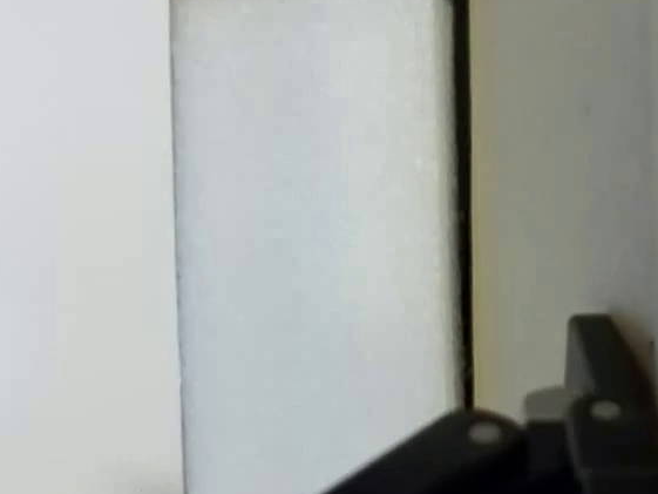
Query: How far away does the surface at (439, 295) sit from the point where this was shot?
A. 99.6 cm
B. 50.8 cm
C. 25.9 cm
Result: C
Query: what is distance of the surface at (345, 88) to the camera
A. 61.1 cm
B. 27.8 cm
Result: B
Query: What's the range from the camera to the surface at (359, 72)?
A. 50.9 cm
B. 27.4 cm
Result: B
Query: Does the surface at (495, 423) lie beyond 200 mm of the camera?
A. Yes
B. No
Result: B
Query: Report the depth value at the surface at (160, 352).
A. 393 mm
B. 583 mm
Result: A
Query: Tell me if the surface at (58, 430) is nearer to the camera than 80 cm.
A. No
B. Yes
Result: B
